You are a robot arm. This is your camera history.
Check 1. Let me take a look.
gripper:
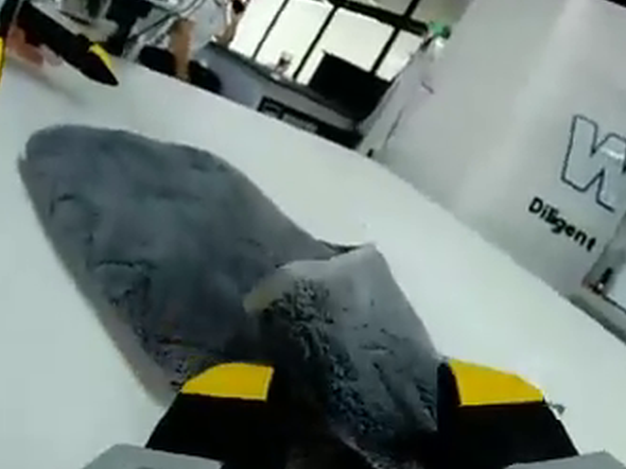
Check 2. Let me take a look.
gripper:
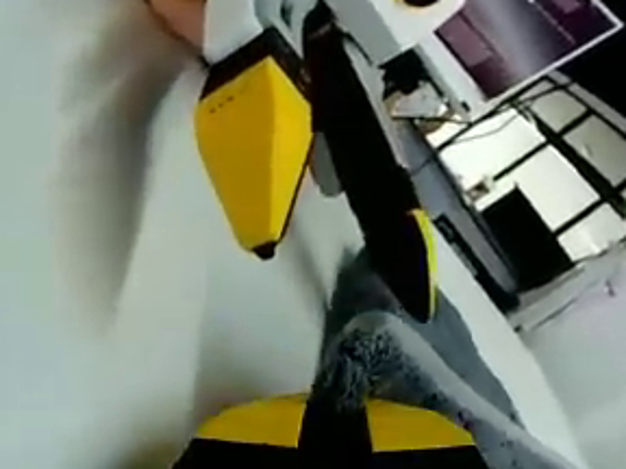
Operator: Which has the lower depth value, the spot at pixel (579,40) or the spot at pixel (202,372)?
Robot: The spot at pixel (202,372)
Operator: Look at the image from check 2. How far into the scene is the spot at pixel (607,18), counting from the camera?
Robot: 46 cm
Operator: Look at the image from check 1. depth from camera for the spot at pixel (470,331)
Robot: 37 cm
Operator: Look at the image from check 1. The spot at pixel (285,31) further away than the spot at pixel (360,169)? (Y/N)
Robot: Y
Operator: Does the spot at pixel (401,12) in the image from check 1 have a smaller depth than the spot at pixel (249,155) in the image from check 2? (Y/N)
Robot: N
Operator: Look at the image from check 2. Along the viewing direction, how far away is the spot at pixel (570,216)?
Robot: 360 cm
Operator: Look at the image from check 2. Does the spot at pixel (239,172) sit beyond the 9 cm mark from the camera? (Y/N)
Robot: Y
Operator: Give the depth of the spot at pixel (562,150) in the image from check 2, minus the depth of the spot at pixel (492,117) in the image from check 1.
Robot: 169 cm
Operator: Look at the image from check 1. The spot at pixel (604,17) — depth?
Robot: 197 cm
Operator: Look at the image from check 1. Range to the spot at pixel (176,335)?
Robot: 16 cm
